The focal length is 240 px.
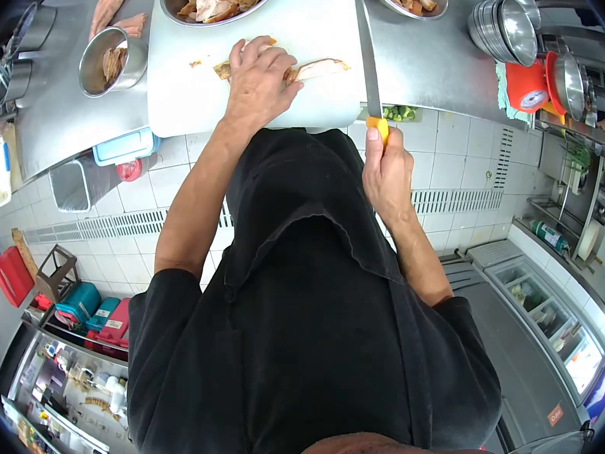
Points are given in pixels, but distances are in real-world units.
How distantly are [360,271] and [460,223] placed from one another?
184.5 cm

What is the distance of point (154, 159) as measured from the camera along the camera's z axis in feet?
3.80

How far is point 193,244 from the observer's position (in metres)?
0.30

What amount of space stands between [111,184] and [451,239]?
95.38 inches

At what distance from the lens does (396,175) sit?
281 mm

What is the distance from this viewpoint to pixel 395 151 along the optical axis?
0.27 metres

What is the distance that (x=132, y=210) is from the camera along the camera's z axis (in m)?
1.32

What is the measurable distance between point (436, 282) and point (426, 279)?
22mm

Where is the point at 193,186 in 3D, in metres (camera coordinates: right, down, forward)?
(-0.149, -0.054, 0.294)

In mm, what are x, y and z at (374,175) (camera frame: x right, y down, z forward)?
(92, -66, 288)

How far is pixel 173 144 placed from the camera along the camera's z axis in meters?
1.15

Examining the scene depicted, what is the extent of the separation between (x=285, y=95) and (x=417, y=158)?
1314 mm

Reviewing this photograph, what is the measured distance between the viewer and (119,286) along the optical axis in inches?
66.71

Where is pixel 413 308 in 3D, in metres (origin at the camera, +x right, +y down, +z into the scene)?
(0.127, 0.093, 0.236)

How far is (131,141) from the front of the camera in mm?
726

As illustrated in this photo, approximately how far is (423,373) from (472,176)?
1.82 meters

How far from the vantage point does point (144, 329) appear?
0.20 m

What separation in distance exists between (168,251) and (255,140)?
1.885 feet
